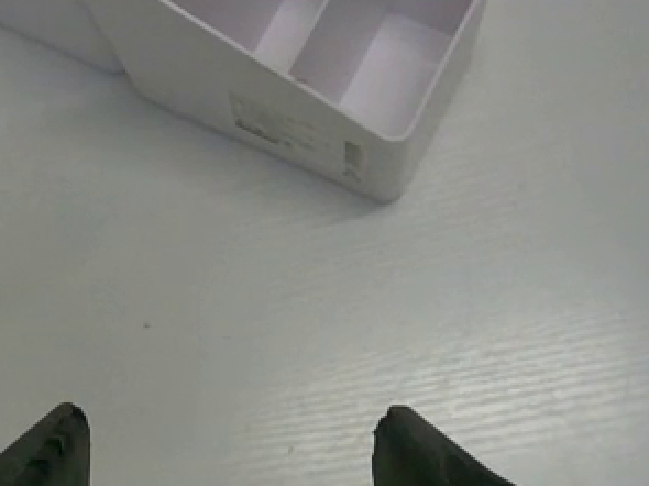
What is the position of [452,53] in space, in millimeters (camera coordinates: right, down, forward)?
(48, -73, 345)

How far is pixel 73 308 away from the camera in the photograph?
388 millimetres

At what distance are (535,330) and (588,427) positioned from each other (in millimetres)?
45

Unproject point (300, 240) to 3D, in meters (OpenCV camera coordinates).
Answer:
(-0.012, -0.001, 0.395)

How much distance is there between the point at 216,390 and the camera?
0.38m

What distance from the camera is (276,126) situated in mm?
367

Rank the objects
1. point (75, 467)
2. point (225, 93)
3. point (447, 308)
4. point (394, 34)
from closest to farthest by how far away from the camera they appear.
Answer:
point (75, 467)
point (225, 93)
point (447, 308)
point (394, 34)

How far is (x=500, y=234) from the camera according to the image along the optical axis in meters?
0.39

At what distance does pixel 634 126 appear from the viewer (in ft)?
1.33

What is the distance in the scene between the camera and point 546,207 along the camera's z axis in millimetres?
396

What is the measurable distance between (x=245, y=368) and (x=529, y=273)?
0.429 ft

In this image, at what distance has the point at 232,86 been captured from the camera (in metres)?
0.35

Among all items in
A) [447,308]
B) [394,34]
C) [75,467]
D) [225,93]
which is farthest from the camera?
[394,34]

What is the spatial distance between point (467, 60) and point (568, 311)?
12.0 cm

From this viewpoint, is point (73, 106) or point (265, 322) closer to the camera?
point (265, 322)

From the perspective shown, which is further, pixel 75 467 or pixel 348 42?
pixel 348 42

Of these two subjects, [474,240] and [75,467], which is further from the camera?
[474,240]

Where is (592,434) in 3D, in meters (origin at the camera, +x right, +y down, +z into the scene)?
(0.110, 0.080, 0.366)

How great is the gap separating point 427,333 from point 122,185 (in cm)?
15.7

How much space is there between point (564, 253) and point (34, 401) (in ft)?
0.80

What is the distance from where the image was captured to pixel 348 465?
36.4 cm

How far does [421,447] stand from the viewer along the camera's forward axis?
0.12 m

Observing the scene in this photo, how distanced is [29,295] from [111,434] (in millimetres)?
76
